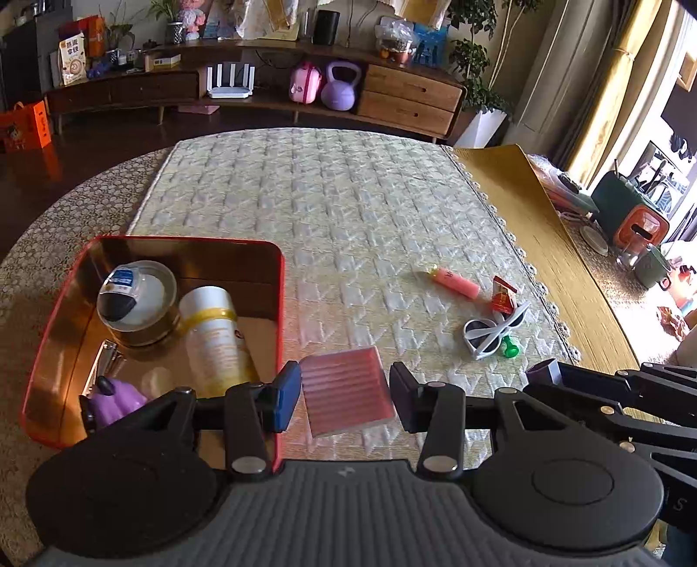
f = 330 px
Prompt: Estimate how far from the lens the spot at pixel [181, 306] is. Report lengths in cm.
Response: 22.7 cm

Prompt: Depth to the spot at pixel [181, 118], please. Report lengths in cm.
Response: 153.4 cm

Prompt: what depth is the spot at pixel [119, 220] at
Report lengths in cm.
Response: 33.5 cm

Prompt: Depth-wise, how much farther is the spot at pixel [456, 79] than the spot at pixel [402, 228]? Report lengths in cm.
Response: 104.8 cm

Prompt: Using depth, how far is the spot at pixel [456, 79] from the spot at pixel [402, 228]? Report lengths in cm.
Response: 161.1 cm

